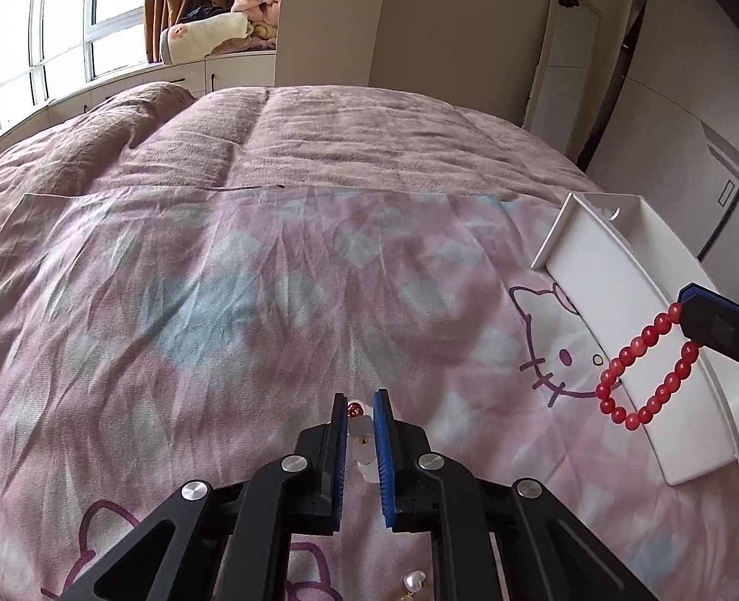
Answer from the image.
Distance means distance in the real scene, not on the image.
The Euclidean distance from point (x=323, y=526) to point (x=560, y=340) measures 26 cm.
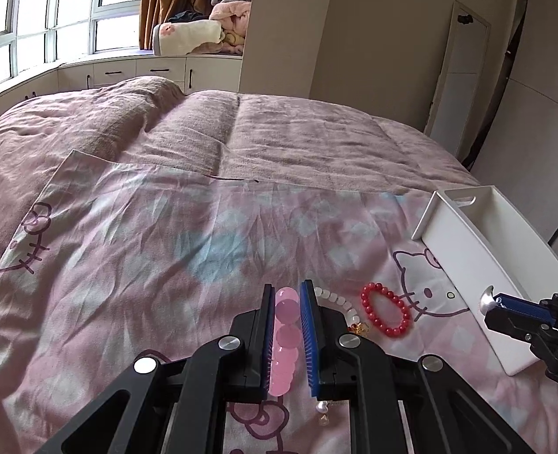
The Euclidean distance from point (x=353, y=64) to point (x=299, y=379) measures 155 cm.
